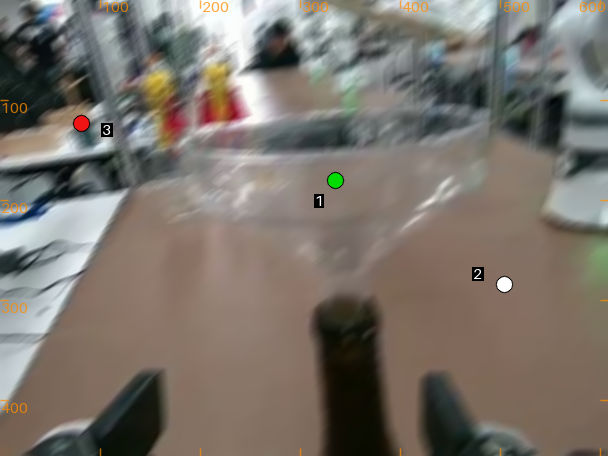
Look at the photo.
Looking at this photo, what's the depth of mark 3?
approx. 2.206 m

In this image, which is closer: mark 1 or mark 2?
mark 1

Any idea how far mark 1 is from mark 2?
approx. 0.629 m

